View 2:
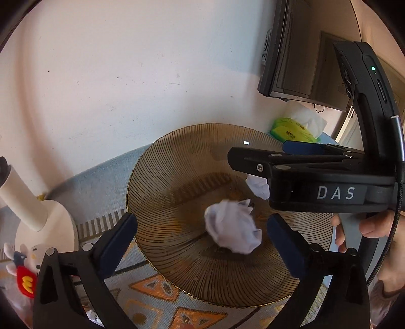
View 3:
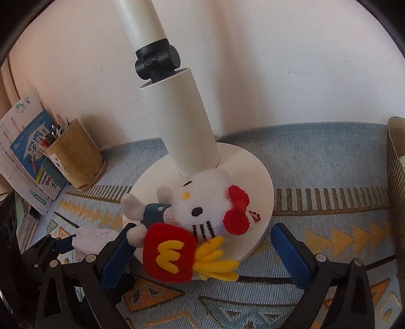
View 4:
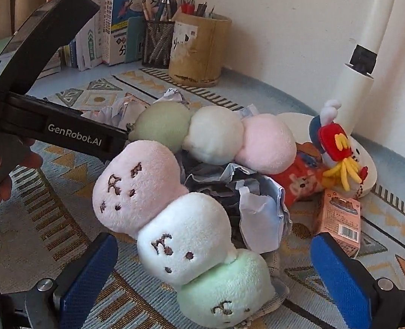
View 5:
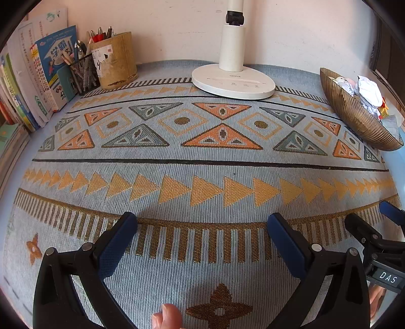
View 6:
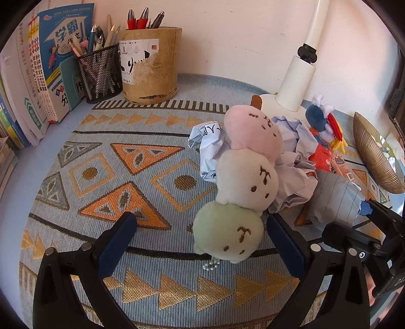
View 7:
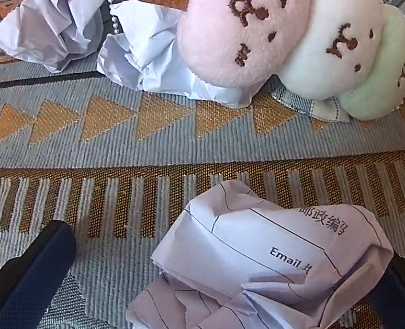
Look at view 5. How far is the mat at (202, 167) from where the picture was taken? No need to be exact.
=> 15 centimeters, roughly.
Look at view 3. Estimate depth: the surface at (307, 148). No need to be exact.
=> About 16 centimeters.
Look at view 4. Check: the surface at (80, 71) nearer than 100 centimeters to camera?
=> Yep
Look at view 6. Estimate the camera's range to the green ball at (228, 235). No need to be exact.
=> The camera is 8 centimeters from the green ball at (228, 235).
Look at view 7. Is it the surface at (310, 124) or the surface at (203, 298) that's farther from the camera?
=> The farther one is the surface at (310, 124).
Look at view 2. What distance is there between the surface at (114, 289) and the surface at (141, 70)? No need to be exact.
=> I get 27 centimeters.
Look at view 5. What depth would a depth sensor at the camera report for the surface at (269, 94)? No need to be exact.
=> I'd say 22 centimeters.
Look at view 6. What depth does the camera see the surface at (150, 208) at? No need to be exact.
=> The camera is 12 centimeters from the surface at (150, 208).
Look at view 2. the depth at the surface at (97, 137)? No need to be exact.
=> Maybe 20 centimeters.
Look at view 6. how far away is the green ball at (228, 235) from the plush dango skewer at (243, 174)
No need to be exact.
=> Approximately 4 centimeters.
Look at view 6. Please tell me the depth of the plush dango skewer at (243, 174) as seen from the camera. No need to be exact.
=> Roughly 9 centimeters from the viewpoint.
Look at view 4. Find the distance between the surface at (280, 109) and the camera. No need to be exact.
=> Maybe 36 centimeters.
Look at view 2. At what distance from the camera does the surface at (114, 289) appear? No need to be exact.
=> The camera is 11 centimeters from the surface at (114, 289).
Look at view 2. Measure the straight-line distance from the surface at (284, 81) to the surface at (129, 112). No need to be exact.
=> Best guess: 28 centimeters.
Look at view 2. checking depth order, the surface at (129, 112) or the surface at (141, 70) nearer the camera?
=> The surface at (141, 70) is closest.
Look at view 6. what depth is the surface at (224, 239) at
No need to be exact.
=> The depth is 8 centimeters.
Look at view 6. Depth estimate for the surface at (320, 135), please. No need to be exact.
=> The depth is 17 centimeters.
